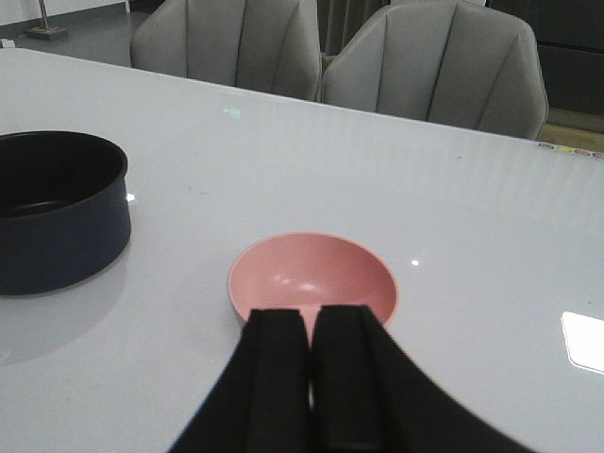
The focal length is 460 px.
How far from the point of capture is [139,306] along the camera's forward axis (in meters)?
0.41

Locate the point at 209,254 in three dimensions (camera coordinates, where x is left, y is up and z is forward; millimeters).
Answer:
(93, -40, 481)

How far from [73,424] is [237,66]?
1035mm

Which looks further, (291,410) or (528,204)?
(528,204)

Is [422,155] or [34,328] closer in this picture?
[34,328]

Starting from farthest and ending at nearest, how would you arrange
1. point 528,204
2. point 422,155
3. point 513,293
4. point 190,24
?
point 190,24 → point 422,155 → point 528,204 → point 513,293

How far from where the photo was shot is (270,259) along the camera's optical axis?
16.30 inches

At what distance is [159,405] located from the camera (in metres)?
0.33

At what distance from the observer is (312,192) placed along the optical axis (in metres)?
0.60

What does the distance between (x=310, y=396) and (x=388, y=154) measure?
0.66 metres

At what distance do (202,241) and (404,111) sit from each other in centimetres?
76.2

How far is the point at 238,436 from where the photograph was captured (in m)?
0.08

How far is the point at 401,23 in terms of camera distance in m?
1.07

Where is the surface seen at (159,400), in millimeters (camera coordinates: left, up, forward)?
(100, -133, 336)

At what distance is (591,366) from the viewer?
0.40 m

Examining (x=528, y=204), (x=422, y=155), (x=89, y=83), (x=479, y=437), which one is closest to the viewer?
(x=479, y=437)

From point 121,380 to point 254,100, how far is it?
62.9cm

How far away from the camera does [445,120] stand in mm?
1092

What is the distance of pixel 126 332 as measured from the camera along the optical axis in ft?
1.27

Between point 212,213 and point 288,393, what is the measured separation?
46.9cm

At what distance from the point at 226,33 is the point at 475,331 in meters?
1.01

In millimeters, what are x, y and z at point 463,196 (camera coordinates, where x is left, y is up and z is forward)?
(-220, 25, 624)

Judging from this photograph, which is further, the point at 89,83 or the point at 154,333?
the point at 89,83
